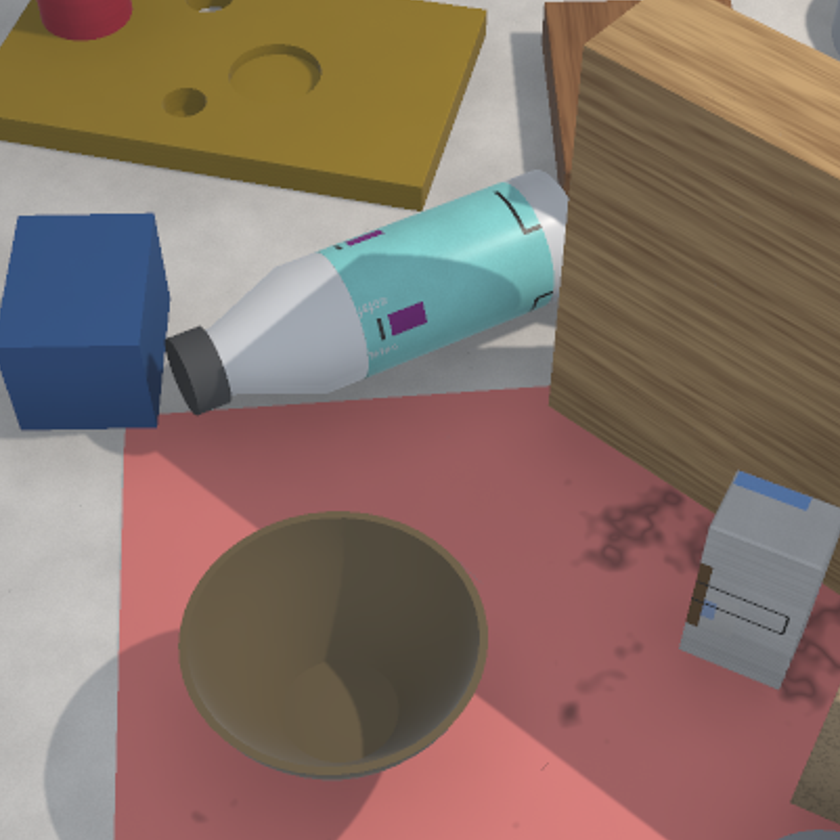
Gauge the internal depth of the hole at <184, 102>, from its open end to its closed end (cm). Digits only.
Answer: 1.1
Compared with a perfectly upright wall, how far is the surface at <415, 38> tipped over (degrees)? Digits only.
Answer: 90
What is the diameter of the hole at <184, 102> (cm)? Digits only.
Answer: 1.9
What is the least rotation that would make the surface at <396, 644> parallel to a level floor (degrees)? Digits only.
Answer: 57
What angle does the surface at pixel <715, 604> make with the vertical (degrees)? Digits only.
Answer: 0
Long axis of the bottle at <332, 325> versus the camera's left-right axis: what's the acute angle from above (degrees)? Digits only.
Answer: 28
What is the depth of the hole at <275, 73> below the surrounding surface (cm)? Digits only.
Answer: 0.6
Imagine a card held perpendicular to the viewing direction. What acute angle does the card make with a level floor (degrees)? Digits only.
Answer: 40
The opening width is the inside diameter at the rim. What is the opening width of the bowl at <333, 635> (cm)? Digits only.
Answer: 8.9
